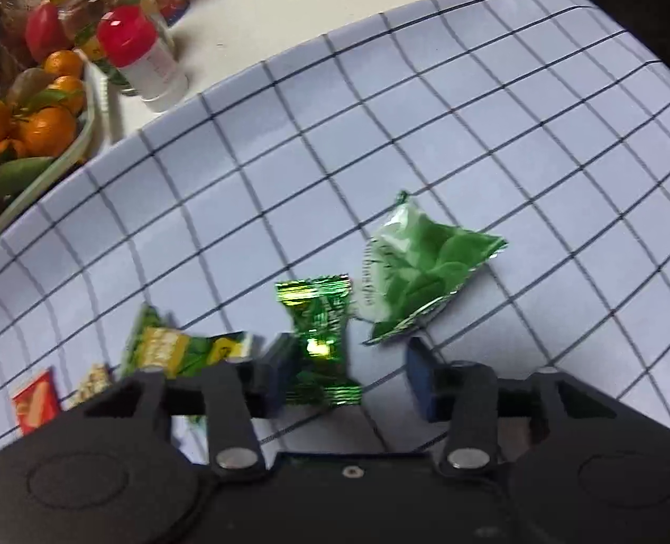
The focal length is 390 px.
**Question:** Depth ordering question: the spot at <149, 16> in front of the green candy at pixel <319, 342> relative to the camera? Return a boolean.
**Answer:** False

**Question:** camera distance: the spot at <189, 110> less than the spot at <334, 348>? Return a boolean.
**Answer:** False

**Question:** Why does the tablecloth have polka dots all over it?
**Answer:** The tablecloth doesn't have polka dots; it has a grid of dark lines on a pale background.

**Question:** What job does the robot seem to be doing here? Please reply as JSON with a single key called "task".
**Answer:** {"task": "picking up a small wrapped packet from the table"}

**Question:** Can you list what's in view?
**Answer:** I can see a black gripper, several small shiny packets in green, yellow and red, a checked tablecloth, a container with a red lid, and some orange fruit in a bowl or basket.

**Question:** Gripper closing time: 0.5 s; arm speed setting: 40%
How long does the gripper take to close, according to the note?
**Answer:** The gripper takes 0.5 s to close.

